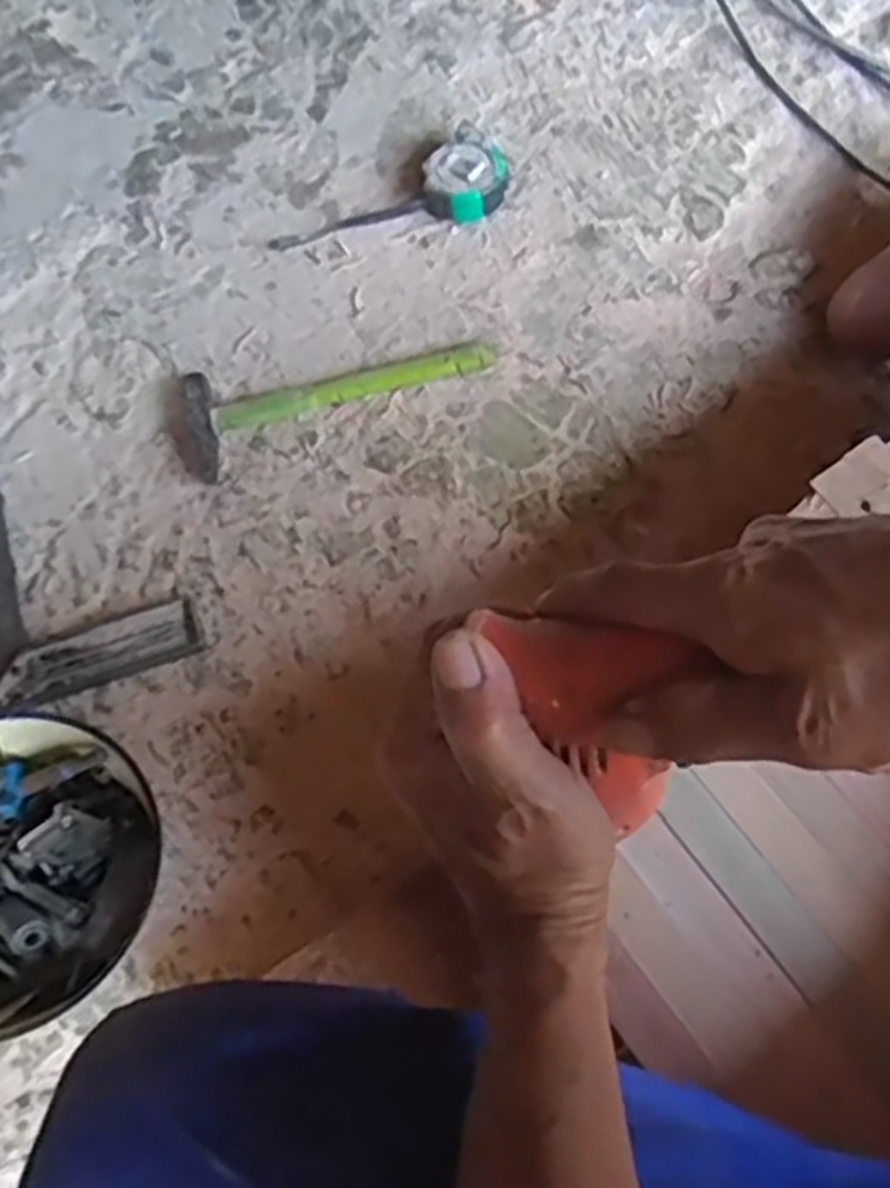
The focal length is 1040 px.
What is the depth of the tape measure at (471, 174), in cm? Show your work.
Edge pixels: (465, 122), (465, 225)
True size ≈ 8.5 cm
Size in pixels = 225 - 122 = 103 px
Distance from the camera = focal length * true size / size in pixels = 1040 * 8.5 / 103 = 85.8 cm
